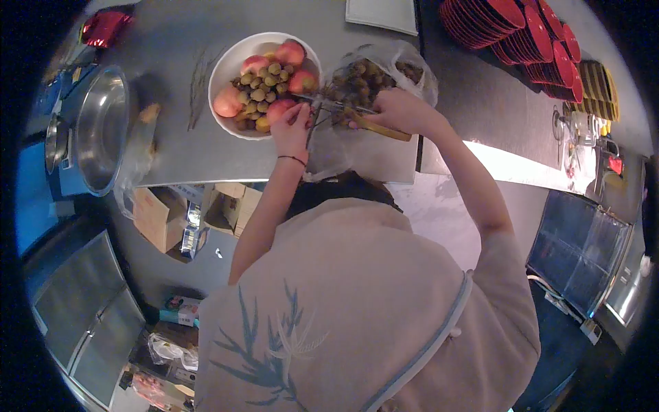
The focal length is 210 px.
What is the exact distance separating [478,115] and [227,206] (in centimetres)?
134.5

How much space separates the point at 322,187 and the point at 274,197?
176mm

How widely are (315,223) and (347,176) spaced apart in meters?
0.247

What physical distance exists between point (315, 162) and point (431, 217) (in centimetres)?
130.7

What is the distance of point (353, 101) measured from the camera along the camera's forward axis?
391mm

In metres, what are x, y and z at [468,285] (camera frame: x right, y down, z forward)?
(0.131, 0.079, 0.173)

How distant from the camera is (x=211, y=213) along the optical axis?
1.057 m

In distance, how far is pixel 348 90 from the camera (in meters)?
0.387

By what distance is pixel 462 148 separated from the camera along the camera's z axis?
0.264 metres

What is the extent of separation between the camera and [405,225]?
0.348 meters

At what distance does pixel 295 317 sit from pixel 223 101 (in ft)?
1.343

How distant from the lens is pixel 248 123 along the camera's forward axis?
0.408m

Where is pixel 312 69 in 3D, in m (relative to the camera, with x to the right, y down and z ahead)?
(-0.052, -0.278, 0.362)

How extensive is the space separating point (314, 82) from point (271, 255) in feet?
1.090

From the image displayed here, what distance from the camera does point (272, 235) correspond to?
32.8 centimetres

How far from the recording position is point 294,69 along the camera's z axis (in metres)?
0.354

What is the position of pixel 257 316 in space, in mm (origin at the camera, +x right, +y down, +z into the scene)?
(-76, 103, 168)

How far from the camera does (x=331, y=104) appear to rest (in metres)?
0.380
